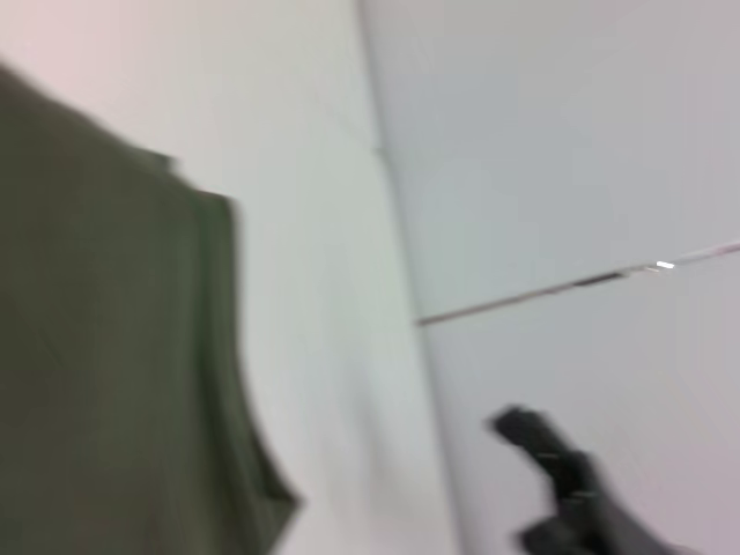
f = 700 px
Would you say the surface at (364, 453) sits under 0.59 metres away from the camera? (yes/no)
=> yes
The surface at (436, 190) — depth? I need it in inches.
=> 25.1 inches from the camera.
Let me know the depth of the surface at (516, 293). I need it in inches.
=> Approximately 23.8 inches.
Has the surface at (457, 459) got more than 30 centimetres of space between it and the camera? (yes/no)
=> yes
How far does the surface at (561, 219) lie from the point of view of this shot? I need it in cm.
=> It's roughly 59.6 centimetres from the lens.
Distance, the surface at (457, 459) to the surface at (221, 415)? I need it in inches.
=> Somewhere around 14.0 inches.
